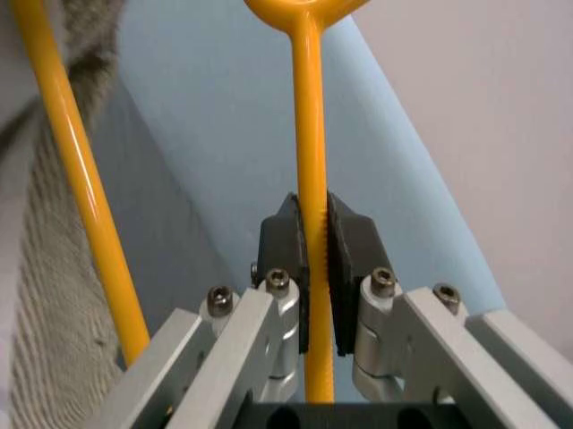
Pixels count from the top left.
Work out how far point (240, 22) is from the camera's viewpoint. Use a full sentence.
Answer:
Point (240, 22) appears at a camera distance of 50 centimetres.
Work out how far point (216, 113) is from the camera's viewpoint. Use a full sentence.
Answer:
Point (216, 113) appears at a camera distance of 53 centimetres.
Work out how far point (335, 150) is from the camera's viewpoint. Use a full sentence.
Answer:
Point (335, 150) appears at a camera distance of 47 centimetres.
Work out how far point (286, 179) is from the camera's viewpoint. Use a full sentence.
Answer:
Point (286, 179) appears at a camera distance of 50 centimetres.
Work out how far point (260, 118) is from the camera's viewpoint. Use a full sentence.
Answer:
Point (260, 118) appears at a camera distance of 50 centimetres.
Work out how far point (434, 374) is from the camera's viewpoint. Use a full sentence.
Answer:
Point (434, 374) appears at a camera distance of 7 centimetres.
Can you tell how far point (492, 239) is from the camera? Use a full sentence.
Answer:
The distance between the lens and point (492, 239) is 55 centimetres.
Could you work out the distance between point (434, 374) and point (240, 22)? Use a full sentence.
Answer:
The segment joining point (434, 374) and point (240, 22) has a length of 52 centimetres.
